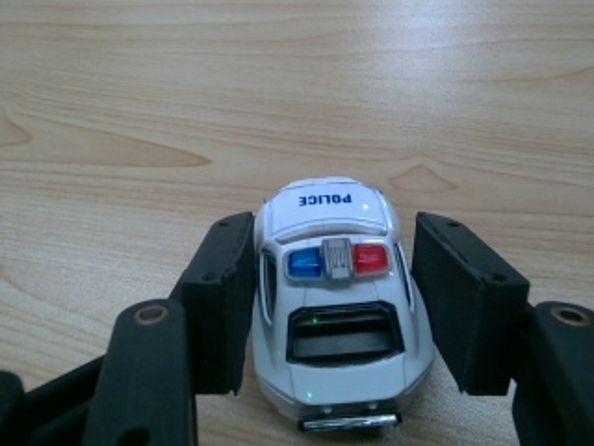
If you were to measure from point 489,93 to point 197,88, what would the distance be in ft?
0.366

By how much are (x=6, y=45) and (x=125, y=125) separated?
3.22 inches

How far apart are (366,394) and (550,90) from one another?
13.7cm

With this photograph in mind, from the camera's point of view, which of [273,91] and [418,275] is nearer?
[418,275]

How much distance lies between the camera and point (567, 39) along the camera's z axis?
0.161m

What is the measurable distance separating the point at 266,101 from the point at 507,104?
8.9 centimetres

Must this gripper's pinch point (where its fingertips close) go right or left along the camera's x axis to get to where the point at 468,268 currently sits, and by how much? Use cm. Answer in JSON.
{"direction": "right", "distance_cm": 2.1}

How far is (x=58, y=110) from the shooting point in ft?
0.520

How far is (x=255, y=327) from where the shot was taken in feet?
0.277

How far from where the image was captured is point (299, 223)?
0.085m

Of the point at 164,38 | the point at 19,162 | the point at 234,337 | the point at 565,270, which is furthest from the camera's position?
the point at 164,38

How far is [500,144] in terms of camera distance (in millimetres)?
138

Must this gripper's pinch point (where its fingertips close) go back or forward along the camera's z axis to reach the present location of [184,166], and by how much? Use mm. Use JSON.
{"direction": "forward", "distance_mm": 30}

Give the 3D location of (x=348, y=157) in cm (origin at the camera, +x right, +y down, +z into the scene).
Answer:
(1.8, -2.3, 14.0)

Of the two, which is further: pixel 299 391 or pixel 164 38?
pixel 164 38

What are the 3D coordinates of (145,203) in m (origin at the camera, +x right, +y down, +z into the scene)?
(-0.051, -0.007, 0.136)

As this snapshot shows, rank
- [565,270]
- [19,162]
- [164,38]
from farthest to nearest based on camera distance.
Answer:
[164,38]
[19,162]
[565,270]

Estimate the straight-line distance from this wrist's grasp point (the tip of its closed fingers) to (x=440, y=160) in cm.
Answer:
5.4

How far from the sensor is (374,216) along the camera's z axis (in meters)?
0.087

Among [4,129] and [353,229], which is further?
[4,129]

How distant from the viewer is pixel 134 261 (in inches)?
4.96

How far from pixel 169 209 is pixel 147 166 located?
21mm

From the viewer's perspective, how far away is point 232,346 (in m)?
0.073

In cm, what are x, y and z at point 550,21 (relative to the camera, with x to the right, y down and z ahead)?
(10.6, -8.4, 16.6)

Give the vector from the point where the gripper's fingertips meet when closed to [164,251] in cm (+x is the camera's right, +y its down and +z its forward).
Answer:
(-5.1, 0.3, 1.5)

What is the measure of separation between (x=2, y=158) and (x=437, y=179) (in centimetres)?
15.6

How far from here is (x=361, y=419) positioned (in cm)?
7.6
